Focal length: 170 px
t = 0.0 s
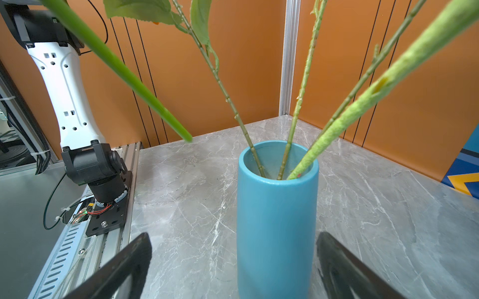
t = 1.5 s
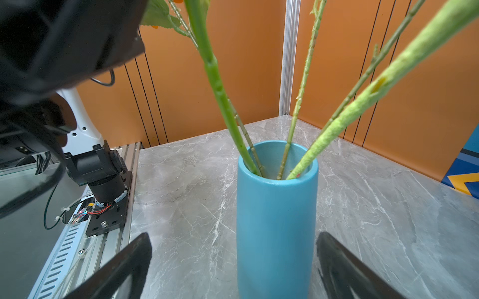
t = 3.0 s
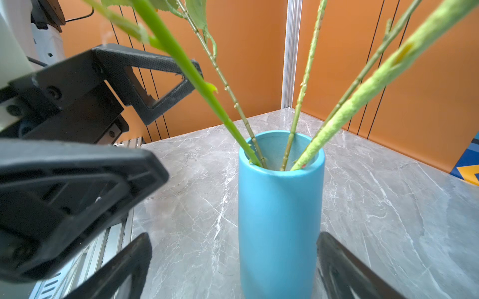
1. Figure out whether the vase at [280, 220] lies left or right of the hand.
right
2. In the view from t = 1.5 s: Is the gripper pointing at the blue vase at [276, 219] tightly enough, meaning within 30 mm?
No
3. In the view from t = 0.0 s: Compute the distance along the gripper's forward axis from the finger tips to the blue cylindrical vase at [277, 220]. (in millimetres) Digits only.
33
